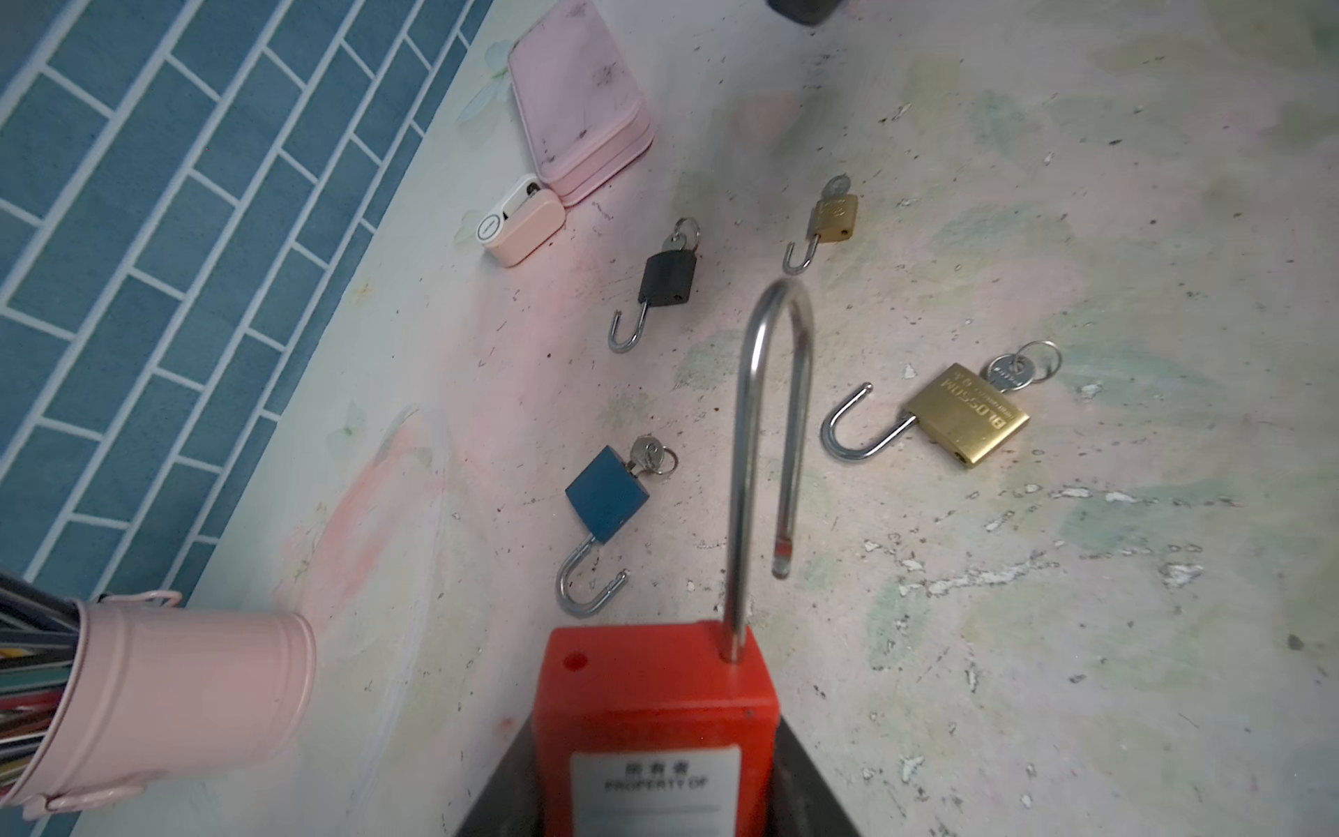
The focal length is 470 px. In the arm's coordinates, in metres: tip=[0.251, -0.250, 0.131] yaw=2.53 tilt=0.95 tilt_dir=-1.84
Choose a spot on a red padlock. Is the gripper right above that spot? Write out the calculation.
Red padlock: pixel (657, 716)
Spot straight below the gripper: (647, 730)
Error right in the picture ≈ 0.012 m
Error up in the picture ≈ 0.004 m
Picture right, in the arm's axes = (cos(yaw), sin(yaw)) = (cos(2.53), sin(2.53)) = (-0.819, 0.574)
Picture up, in the arm's axes = (-sin(yaw), cos(yaw)) = (-0.574, -0.819)
Move = error right × picture right + error up × picture up = 0.012 × (-0.819, 0.574) + 0.004 × (-0.574, -0.819) = (-0.012, 0.004) m
New position = tip + move = (0.251, -0.250) + (-0.012, 0.004) = (0.239, -0.246) m
Length of the move = √((-0.012)² + 0.004²) = 0.013 m
Lined up (within 0.02 m)? 0.013 < 0.02, so yes
